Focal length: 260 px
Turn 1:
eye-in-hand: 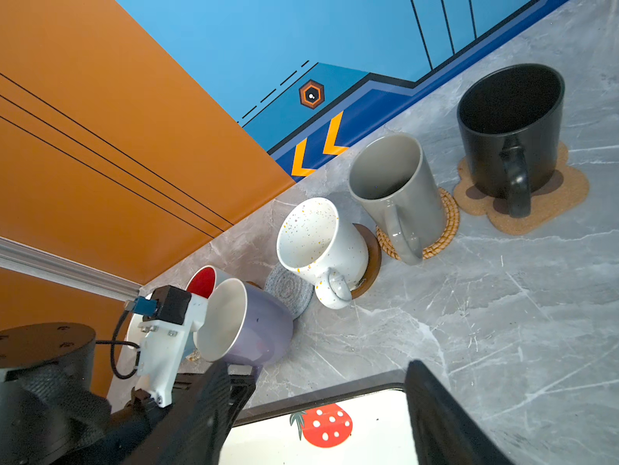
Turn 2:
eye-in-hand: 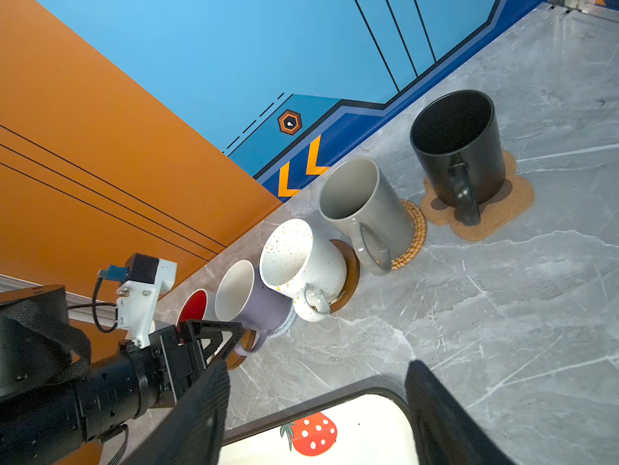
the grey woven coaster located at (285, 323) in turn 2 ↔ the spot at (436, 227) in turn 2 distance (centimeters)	26.1
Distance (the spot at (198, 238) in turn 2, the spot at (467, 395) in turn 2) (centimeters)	61.0
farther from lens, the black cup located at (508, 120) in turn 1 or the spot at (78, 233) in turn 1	spot at (78, 233) in turn 1
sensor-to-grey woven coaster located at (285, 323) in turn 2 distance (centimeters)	41.8
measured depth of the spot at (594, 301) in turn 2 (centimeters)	21.3
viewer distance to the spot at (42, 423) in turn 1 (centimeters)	15.0
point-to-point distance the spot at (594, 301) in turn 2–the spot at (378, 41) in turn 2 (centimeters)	41.7
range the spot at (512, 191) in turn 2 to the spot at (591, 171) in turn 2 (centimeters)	6.7
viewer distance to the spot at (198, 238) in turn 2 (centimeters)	66.0
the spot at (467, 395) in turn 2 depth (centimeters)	24.2
